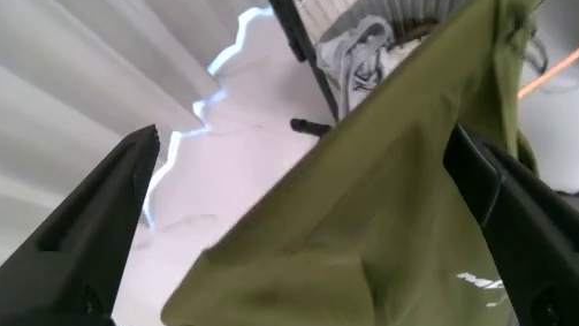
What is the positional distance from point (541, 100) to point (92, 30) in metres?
1.294

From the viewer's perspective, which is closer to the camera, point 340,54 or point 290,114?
point 340,54

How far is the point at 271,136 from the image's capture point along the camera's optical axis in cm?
135.6

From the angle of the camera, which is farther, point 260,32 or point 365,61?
point 260,32

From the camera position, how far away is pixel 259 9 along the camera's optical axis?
160.9 cm

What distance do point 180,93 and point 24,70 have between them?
527 millimetres

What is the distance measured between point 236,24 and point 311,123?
612 millimetres

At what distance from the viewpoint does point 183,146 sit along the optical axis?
1.475 meters

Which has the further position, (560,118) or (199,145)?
(199,145)

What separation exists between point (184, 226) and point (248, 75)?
0.645 meters

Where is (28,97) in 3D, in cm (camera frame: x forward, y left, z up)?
(92.9, 68.3, 17.1)

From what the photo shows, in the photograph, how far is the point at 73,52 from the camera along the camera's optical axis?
98.6 cm

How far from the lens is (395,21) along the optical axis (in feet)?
3.792

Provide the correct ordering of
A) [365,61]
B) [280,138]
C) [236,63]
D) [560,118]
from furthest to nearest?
[236,63] → [280,138] → [560,118] → [365,61]

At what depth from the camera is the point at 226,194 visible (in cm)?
132.8

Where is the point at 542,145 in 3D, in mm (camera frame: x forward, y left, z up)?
(1050, -697, 48)

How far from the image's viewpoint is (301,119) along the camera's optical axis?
1334 millimetres

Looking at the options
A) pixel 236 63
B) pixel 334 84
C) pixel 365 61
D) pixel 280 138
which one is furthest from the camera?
pixel 236 63

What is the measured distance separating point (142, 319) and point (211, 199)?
1.509ft

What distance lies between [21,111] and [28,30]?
0.208 meters

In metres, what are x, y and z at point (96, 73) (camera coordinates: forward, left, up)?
(1.070, 0.576, 0.267)

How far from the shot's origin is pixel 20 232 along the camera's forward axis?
40.92 inches

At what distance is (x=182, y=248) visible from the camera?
1.303 meters
